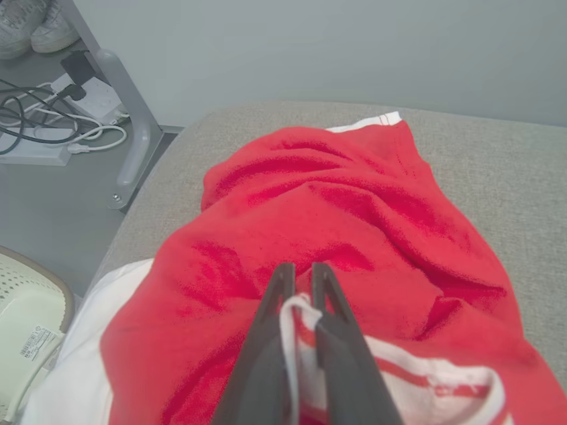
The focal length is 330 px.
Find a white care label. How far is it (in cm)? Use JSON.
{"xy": [39, 339], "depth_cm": 57.3}
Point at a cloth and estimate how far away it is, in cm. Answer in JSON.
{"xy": [326, 196], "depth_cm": 14.2}
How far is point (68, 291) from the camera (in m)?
0.474
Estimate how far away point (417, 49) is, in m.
0.448
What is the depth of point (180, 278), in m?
0.118
